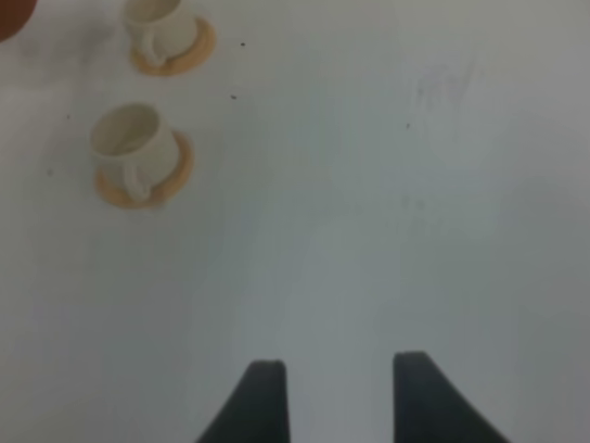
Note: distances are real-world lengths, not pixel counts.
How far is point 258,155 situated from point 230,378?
0.496 feet

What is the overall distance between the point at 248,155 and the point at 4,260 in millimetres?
162

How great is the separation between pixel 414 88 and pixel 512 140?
0.08m

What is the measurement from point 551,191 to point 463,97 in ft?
0.30

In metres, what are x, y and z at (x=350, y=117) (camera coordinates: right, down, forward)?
(0.036, -0.067, 0.424)

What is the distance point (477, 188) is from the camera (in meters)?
0.37

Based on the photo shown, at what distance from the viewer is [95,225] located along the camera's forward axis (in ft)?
1.34

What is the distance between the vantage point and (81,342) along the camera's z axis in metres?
0.36

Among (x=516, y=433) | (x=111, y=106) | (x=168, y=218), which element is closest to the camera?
(x=516, y=433)

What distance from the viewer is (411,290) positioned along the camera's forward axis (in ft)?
1.11

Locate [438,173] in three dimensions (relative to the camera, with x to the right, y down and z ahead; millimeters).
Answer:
(84, -28, 382)

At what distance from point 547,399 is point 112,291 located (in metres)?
0.24

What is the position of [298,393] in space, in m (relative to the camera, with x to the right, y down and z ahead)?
(0.002, 0.083, 0.318)

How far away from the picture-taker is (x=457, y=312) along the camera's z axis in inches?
12.88

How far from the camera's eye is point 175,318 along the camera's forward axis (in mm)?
358

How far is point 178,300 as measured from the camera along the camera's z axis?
0.36m

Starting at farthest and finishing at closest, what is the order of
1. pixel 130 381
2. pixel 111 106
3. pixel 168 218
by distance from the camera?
pixel 111 106 > pixel 168 218 > pixel 130 381

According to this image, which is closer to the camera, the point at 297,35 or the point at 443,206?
the point at 443,206

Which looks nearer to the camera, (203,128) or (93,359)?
(93,359)

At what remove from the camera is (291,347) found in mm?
333

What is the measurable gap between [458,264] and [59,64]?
0.35 metres

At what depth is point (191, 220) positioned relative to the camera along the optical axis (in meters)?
0.40

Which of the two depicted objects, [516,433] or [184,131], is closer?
[516,433]
